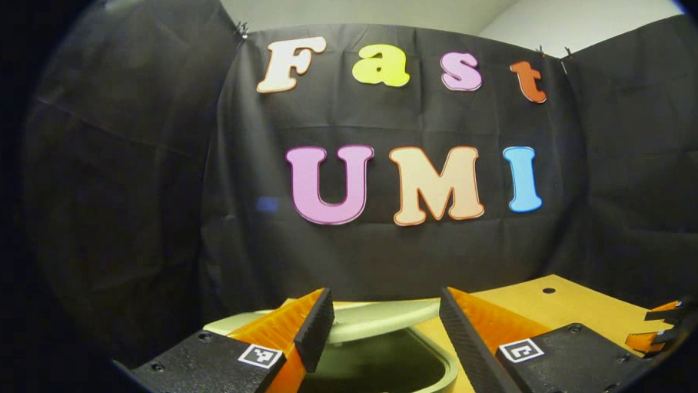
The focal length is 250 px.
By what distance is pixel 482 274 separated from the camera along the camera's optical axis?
0.737 m

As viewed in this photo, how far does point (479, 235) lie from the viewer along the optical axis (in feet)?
2.436

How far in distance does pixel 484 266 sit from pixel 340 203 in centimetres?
56.3

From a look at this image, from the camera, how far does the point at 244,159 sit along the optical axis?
2.551 ft

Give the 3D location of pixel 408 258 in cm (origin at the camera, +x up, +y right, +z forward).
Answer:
(-22.9, 18.7, 75.1)

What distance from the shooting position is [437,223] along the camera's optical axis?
74.9 centimetres

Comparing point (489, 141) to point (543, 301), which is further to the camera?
point (489, 141)

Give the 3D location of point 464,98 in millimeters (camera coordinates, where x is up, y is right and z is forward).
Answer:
(433, 440, 796)

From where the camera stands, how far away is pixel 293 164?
0.767 m

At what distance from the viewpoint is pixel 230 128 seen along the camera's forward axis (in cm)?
78.8

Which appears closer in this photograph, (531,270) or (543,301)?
(543,301)

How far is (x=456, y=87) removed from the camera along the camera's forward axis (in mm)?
800

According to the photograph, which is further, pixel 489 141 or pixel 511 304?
pixel 489 141

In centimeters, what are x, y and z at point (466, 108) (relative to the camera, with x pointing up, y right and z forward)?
(38.0, 44.1, 79.0)

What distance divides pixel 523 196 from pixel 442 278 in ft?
1.496

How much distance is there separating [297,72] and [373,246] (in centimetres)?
77.1

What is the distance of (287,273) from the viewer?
0.760m

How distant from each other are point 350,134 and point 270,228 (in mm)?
431

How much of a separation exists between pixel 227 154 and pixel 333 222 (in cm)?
45.7

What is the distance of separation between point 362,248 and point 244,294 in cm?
46.2

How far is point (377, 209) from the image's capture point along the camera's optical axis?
29.69 inches
